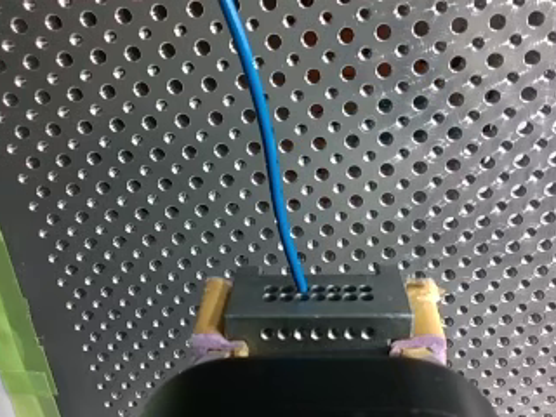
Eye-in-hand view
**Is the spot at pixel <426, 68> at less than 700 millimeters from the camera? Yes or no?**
Yes

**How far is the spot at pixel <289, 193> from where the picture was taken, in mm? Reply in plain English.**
From where the picture was taken, the spot at pixel <289, 193> is about 329 millimeters away.

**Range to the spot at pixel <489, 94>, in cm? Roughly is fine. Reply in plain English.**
The range from the camera to the spot at pixel <489, 94> is 29 centimeters.

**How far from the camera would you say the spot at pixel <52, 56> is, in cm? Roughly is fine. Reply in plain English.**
The range from the camera to the spot at pixel <52, 56> is 31 centimeters.

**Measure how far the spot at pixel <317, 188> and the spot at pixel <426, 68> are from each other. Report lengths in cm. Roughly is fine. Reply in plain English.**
The estimated distance from the spot at pixel <426, 68> to the spot at pixel <317, 188> is 9 centimeters.

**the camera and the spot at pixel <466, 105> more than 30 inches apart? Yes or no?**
No

